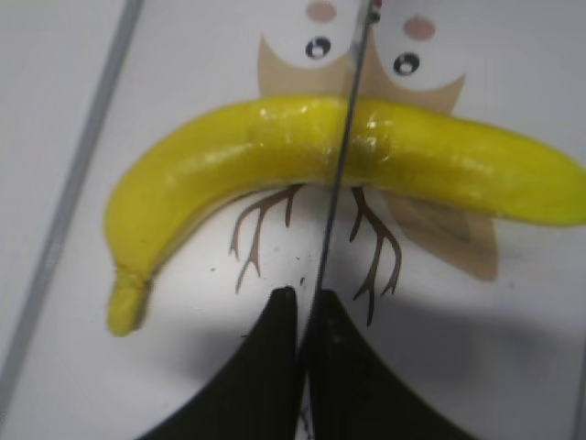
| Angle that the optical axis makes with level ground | 85° |
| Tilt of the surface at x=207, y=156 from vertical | 78° |
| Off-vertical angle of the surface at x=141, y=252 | 69° |
